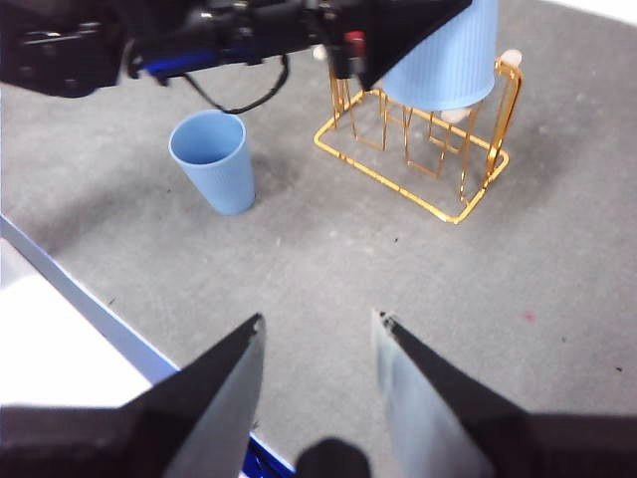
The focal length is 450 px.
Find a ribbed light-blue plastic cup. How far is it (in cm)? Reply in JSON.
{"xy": [206, 144], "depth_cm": 53.0}
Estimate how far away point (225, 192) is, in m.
0.509
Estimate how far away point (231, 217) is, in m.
0.554
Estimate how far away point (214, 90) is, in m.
0.676
